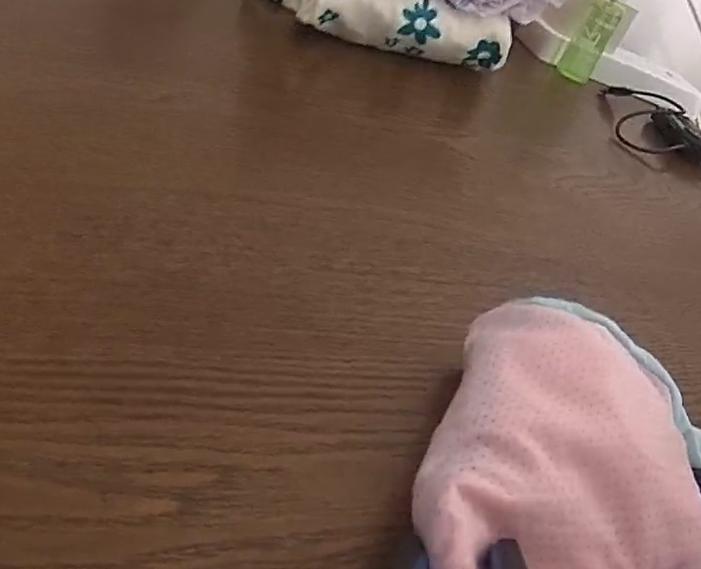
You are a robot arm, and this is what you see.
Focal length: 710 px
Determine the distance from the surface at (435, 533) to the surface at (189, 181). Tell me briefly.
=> Just about 0.187 meters.
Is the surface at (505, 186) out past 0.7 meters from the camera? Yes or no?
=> no
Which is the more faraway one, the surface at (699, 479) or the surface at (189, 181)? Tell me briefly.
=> The surface at (189, 181), I'd say.
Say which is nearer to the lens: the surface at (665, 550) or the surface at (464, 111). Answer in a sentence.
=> That would be the surface at (665, 550).
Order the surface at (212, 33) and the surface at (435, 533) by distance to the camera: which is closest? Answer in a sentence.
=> That would be the surface at (435, 533).
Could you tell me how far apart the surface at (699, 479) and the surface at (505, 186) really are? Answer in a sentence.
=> I'd say 0.213 meters.
